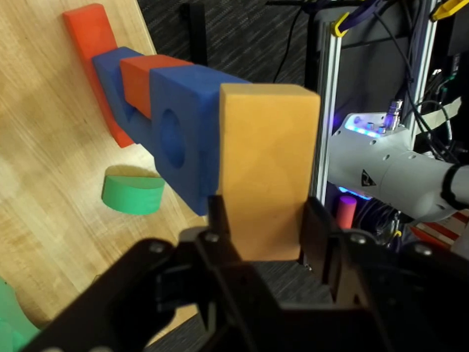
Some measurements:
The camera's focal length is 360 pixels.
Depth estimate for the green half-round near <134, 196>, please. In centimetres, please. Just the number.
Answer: 46.0
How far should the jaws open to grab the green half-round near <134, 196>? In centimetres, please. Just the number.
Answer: 4.9
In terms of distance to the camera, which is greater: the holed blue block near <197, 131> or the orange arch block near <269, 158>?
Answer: holed blue block
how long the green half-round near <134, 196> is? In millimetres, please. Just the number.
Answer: 77
